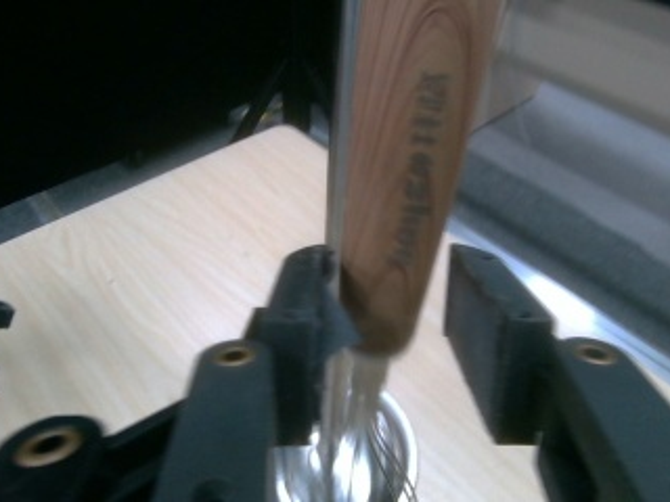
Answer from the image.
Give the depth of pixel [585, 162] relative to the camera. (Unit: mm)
1814 mm.
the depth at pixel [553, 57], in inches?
59.3 in.
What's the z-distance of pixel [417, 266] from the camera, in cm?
9.3 cm.
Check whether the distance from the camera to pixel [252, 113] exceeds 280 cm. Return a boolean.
False
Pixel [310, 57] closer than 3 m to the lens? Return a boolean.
True
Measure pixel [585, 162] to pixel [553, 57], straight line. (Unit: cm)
50.8 cm.
